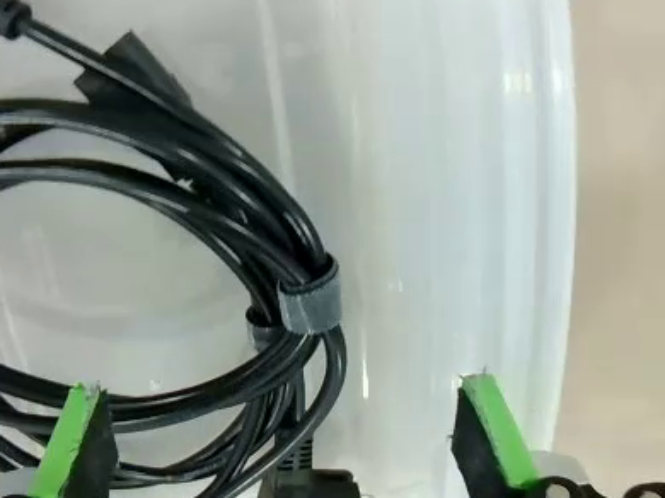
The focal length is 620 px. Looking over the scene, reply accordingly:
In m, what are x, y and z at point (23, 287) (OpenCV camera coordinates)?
(-0.115, 0.015, 0.210)

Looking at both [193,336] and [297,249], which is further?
[193,336]

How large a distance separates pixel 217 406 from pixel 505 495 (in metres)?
0.108

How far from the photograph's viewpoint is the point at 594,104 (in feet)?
0.764

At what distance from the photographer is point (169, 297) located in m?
0.223

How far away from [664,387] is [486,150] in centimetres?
17.5

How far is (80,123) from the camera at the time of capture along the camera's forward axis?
156mm

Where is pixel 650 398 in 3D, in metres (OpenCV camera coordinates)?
(0.171, 0.080, 0.295)

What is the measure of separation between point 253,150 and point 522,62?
0.118 m

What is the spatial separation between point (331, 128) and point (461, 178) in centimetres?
5.6

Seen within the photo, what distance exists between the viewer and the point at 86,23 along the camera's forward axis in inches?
7.26

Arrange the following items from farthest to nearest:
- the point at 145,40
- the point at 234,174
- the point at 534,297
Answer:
the point at 145,40 > the point at 234,174 > the point at 534,297

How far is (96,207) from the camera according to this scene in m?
0.207

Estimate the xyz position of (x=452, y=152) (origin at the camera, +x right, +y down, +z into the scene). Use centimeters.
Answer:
(4.6, -3.6, 23.0)

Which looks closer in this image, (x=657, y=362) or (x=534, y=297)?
(x=534, y=297)

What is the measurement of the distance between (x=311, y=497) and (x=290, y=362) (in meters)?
0.067

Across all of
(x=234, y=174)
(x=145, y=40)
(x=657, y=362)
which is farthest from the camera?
(x=657, y=362)

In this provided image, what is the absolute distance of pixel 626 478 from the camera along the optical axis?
31.6 centimetres

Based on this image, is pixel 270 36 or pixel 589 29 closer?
pixel 270 36

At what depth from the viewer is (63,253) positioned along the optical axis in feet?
0.689

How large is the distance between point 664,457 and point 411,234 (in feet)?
0.738

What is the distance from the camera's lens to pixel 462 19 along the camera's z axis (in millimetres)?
213

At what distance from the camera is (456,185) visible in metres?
0.235
